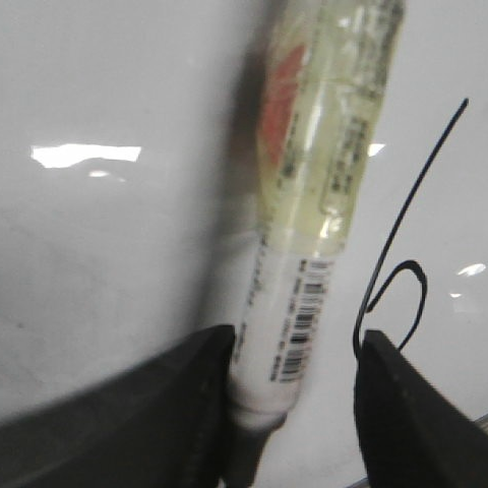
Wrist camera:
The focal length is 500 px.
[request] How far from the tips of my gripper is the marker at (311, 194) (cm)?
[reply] Estimated at 4.2 centimetres.
